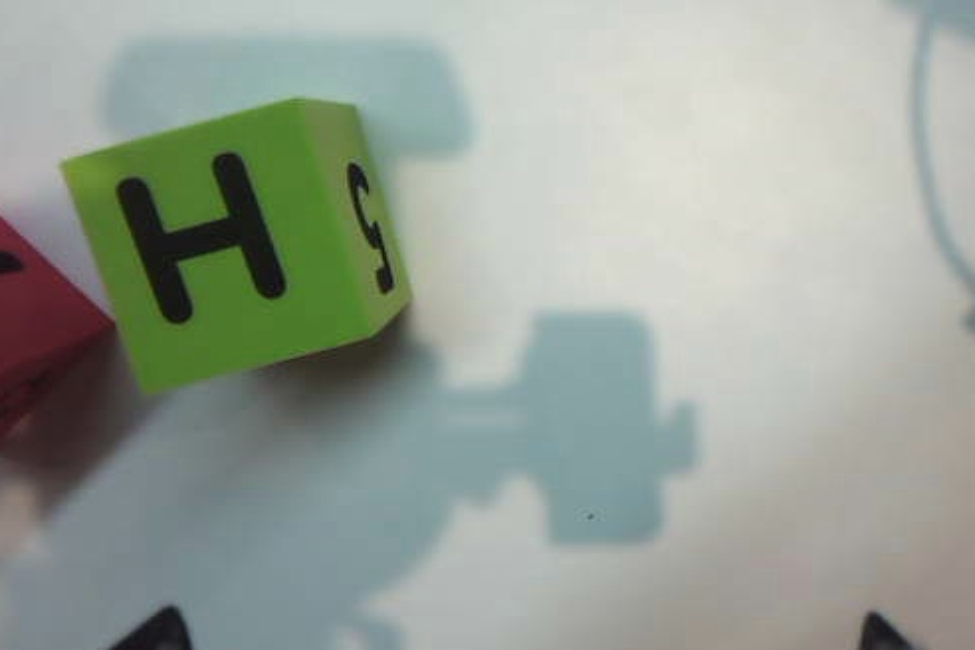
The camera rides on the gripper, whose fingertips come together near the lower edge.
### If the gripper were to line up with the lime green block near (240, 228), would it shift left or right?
Left, no doubt.

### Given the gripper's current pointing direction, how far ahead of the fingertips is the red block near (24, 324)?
Approximately 0.110 metres.

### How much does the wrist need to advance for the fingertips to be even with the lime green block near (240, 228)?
Still 0.102 metres.

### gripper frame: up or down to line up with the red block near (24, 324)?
The gripper should go down.

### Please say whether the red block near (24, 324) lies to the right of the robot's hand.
nope

